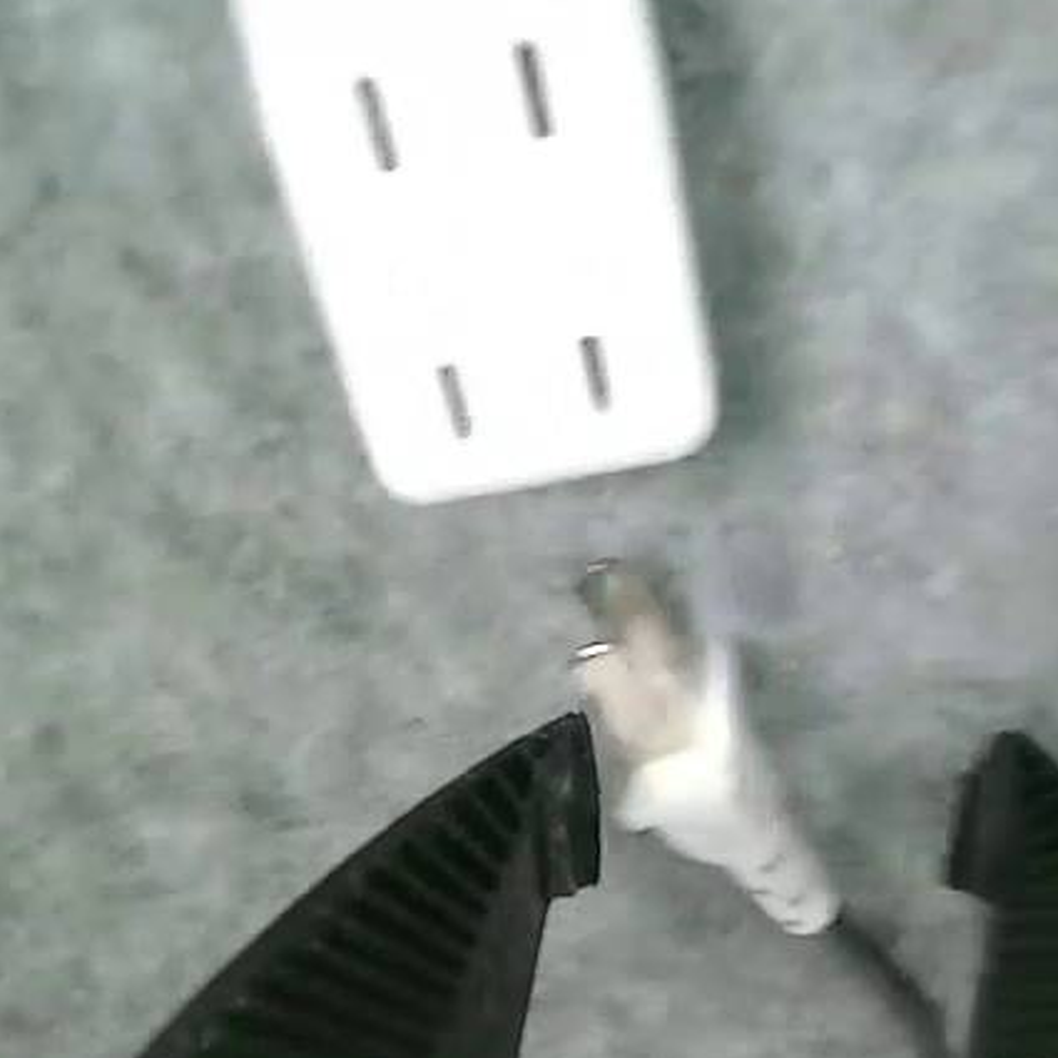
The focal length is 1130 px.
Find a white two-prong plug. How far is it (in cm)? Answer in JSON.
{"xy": [658, 680], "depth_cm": 13.2}
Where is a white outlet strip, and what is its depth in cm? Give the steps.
Location: (471, 128)
Edge pixels: (304, 246), (677, 181)
Span in pixels = sqrt((677 - 304)**2 + (246 - 181)**2) = 379 px
True span ~ 3.2 cm
Distance = focal length * true span / span in pixels = 1130 * 3.2 / 379 = 9.5 cm
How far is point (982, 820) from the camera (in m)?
0.112
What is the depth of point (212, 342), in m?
0.122
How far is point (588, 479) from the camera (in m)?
0.127
